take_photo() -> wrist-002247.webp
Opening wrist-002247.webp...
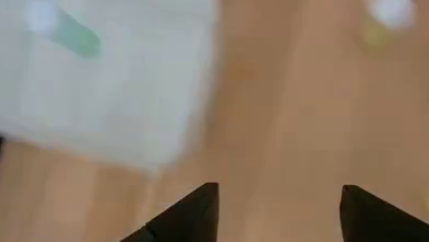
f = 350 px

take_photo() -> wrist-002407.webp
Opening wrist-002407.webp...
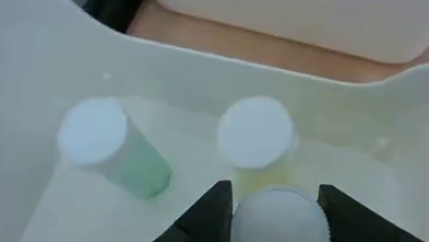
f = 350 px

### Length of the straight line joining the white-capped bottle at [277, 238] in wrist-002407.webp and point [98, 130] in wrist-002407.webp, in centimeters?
8.0

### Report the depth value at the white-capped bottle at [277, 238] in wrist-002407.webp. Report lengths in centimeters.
8.3

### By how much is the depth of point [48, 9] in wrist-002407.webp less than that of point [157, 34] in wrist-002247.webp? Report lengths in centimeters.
12.7

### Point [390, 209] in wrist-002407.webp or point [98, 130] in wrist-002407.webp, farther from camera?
point [390, 209] in wrist-002407.webp

